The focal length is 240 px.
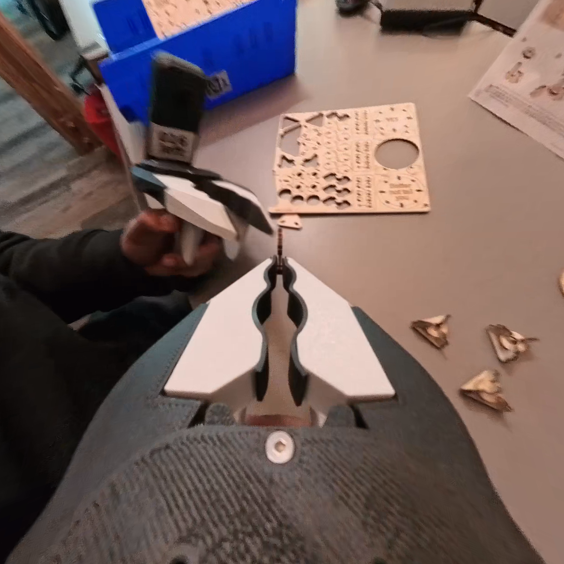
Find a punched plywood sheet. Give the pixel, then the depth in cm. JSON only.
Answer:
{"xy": [351, 158], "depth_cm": 31.5}

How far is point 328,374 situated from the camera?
2.72 inches

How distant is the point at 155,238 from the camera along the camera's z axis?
0.223m

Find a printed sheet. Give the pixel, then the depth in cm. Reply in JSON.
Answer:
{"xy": [529, 70], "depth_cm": 27.4}

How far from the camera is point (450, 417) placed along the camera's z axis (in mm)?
59

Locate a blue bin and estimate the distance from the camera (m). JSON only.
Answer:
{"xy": [211, 46], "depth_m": 0.326}

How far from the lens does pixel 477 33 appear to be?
368mm

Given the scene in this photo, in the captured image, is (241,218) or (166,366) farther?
(241,218)

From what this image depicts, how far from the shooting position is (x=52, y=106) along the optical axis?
131.0 centimetres

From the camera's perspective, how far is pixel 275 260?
0.426 ft

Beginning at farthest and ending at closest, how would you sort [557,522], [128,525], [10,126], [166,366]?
1. [10,126]
2. [557,522]
3. [166,366]
4. [128,525]

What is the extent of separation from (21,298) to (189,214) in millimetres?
258

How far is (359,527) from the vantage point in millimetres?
40

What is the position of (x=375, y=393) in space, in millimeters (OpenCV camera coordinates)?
(25, 30, 64)

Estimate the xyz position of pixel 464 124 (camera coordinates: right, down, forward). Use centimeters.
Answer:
(23.4, -20.4, 31.0)

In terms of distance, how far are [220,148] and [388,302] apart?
32.2 cm

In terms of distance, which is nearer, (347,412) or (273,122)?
(347,412)

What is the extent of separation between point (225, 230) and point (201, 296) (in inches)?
6.06

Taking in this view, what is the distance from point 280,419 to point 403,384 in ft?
0.607

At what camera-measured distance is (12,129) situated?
1.768 m
